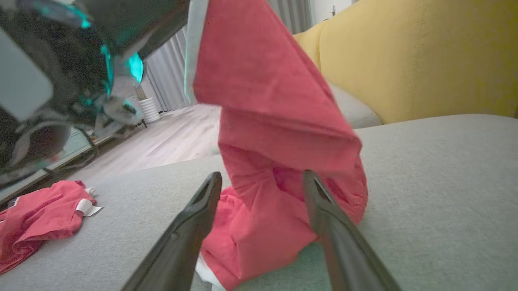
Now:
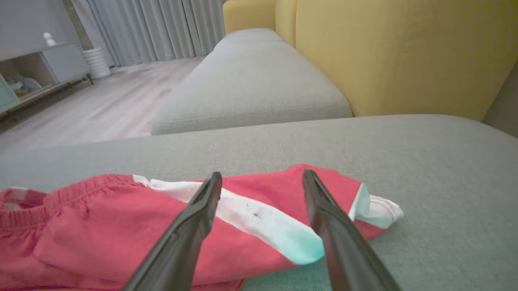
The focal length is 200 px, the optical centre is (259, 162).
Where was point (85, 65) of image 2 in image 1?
[141, 112]
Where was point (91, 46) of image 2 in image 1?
[144, 96]
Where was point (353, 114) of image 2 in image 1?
[382, 123]
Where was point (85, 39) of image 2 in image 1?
[140, 92]
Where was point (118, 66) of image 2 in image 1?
[166, 111]
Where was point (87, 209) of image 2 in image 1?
hidden
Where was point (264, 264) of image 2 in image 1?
hidden
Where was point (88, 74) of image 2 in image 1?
[142, 120]
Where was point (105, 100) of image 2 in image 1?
[158, 139]
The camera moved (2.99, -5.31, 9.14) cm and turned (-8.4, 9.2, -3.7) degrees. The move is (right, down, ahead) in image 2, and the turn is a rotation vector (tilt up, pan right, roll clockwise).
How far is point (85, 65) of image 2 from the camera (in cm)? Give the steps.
Same point in image 1: (141, 112)
Lens distortion: too large to triangulate
Depth ≈ 228.8 cm
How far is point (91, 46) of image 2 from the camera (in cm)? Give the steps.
Same point in image 1: (144, 96)
Lens distortion: too large to triangulate
Depth ≈ 251.7 cm
